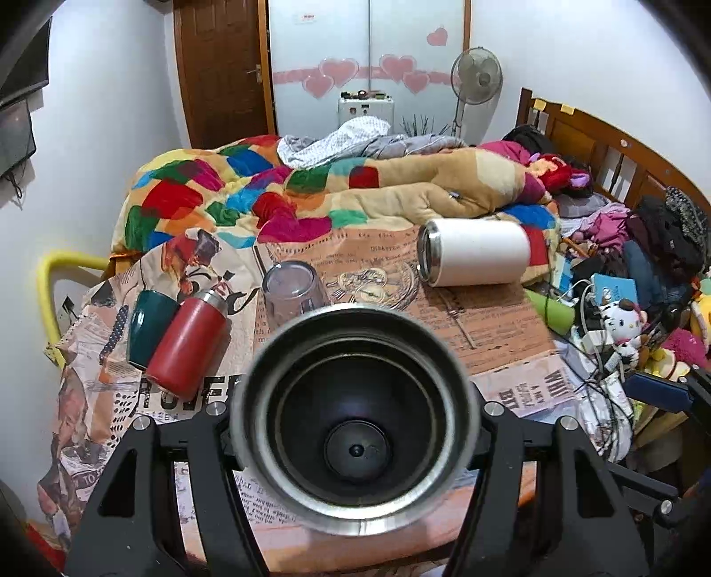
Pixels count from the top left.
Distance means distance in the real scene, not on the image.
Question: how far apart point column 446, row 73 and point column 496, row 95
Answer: Approx. 48.2 cm.

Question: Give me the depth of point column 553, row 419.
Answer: Approx. 21.7 cm.

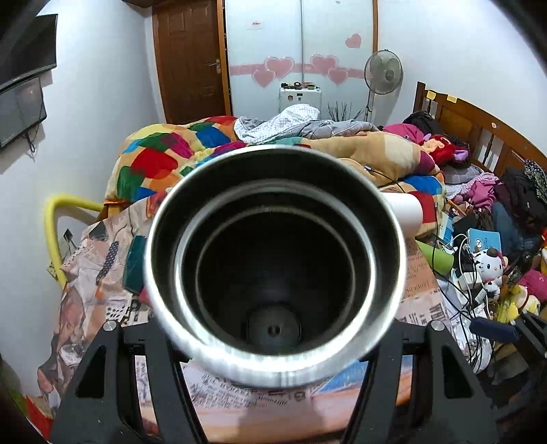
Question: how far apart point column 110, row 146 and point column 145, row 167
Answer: Approx. 127.9 cm.

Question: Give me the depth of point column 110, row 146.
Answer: Approx. 131.7 cm.

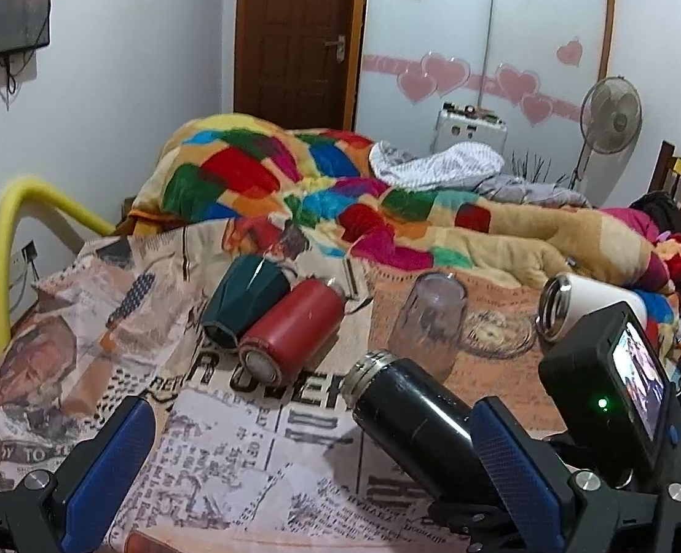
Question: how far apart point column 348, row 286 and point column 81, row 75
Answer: Approx. 140.7 cm.

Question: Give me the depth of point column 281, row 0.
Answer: Approx. 222.5 cm.

